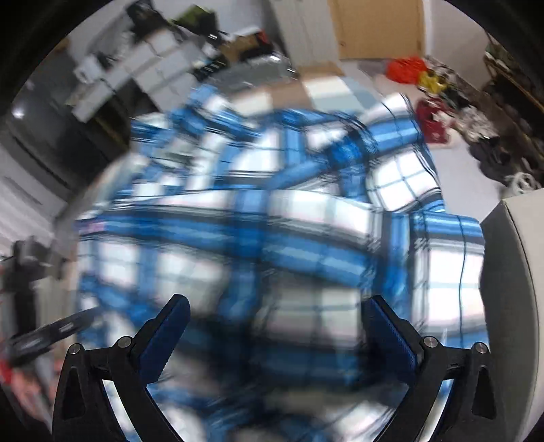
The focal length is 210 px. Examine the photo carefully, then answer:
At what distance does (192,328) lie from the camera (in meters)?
0.141

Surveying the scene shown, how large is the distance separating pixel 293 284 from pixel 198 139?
0.657 feet

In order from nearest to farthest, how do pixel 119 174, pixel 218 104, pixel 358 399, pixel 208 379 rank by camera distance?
pixel 358 399, pixel 208 379, pixel 218 104, pixel 119 174

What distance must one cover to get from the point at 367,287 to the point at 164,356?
120 mm

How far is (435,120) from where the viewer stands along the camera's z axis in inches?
21.88

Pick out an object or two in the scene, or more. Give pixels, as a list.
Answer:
- shirt (272, 221)
- white box (510, 272)

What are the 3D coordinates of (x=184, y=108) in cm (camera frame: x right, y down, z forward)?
(-11.2, -15.2, 20.1)

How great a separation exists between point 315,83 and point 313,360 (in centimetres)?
37.3

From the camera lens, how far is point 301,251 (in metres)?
0.139

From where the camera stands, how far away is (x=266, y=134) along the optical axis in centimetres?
21.3

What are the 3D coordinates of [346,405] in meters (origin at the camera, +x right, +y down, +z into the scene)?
(0.043, 0.107, 0.093)

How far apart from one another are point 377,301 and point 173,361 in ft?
0.512

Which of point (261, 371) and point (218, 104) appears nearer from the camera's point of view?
point (261, 371)

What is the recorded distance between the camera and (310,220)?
141mm

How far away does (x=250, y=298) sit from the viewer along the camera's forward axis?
5.54 inches

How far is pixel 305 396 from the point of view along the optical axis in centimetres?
10.3

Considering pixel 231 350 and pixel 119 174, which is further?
pixel 119 174

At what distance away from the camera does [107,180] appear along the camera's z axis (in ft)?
1.167
